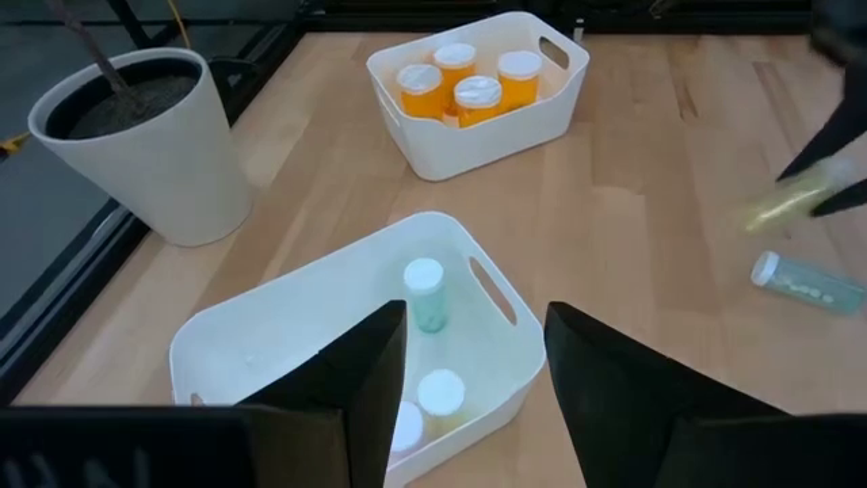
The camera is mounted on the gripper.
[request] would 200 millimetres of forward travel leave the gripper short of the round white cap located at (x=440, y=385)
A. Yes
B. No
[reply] B.
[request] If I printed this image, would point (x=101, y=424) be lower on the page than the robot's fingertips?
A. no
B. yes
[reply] B.
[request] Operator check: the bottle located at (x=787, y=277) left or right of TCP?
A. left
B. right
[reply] B.
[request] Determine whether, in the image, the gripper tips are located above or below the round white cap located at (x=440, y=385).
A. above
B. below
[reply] A.
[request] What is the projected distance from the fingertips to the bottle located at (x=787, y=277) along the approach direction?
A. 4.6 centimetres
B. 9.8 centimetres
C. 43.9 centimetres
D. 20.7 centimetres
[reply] D.
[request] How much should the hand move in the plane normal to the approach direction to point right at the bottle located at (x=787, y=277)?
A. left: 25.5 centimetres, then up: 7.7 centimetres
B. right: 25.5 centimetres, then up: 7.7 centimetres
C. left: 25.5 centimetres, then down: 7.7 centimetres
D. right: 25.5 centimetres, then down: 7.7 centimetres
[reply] D.
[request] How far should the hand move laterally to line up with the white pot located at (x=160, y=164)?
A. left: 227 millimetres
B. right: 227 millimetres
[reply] A.
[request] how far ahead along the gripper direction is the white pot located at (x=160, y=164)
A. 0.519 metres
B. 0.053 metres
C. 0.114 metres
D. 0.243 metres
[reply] D.
